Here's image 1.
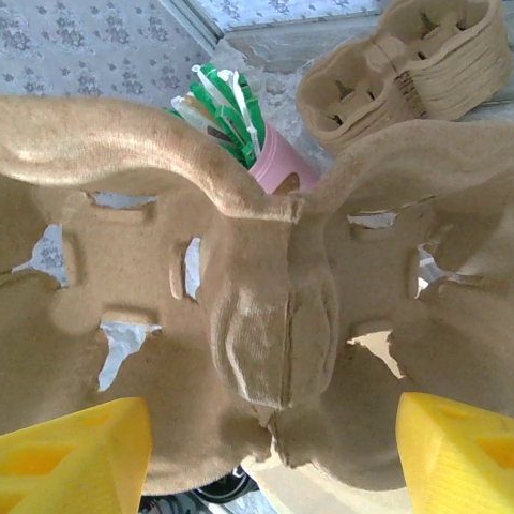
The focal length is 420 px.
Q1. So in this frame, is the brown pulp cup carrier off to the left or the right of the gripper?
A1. right

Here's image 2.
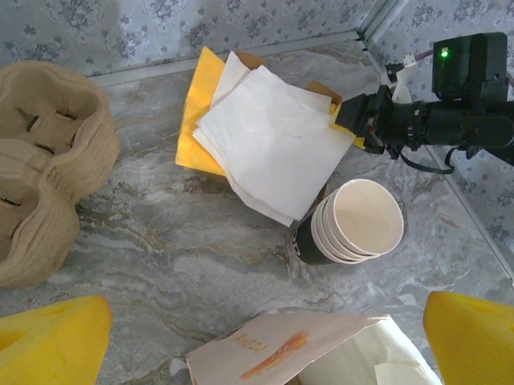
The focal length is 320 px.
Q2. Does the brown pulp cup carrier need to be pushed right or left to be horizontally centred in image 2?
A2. right

